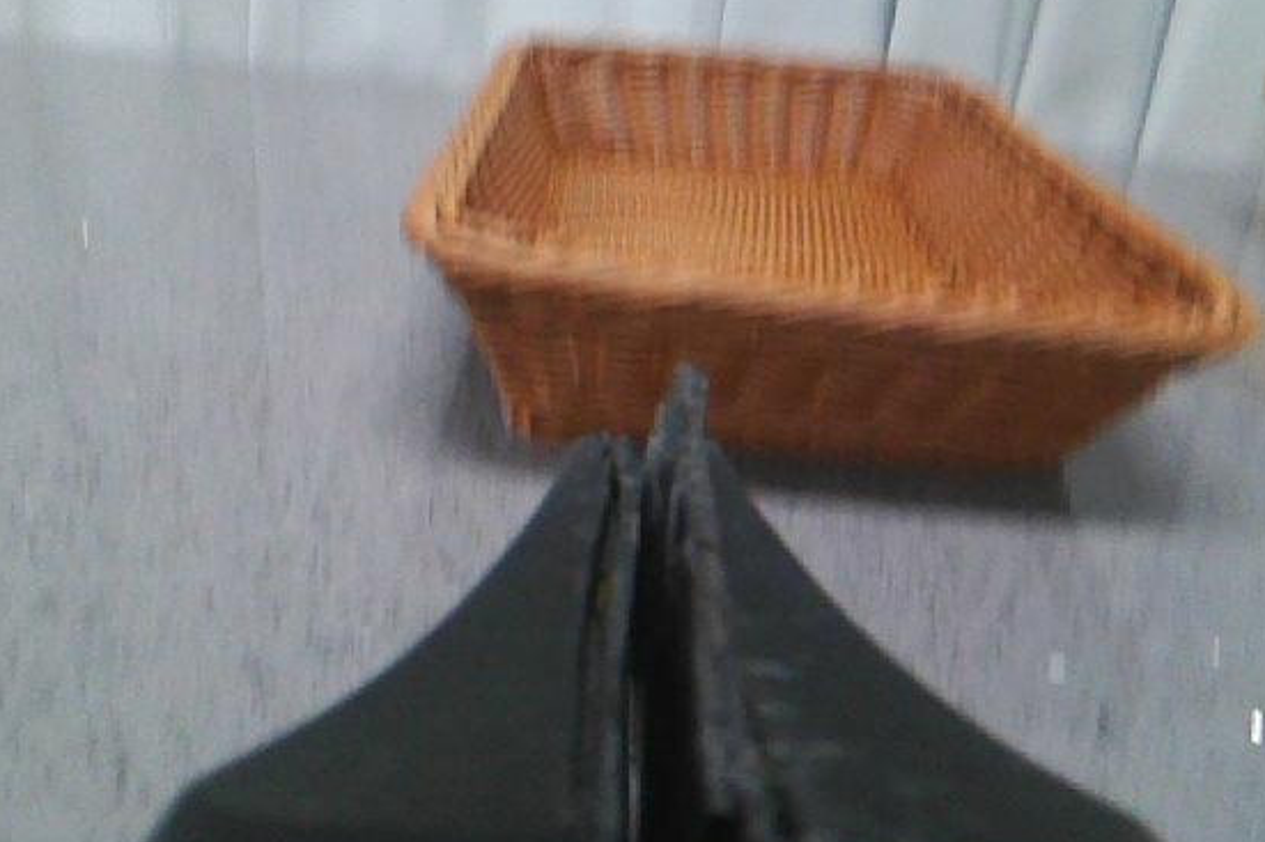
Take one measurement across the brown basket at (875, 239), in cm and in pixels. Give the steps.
Real size ~ 23.5 cm
Edges: (406, 230), (1233, 287)
Apparent size = sqrt((1233 - 406)**2 + (287 - 230)**2) = 829 px
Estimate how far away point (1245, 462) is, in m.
0.372
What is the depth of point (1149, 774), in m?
0.233
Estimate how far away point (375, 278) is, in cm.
44.0
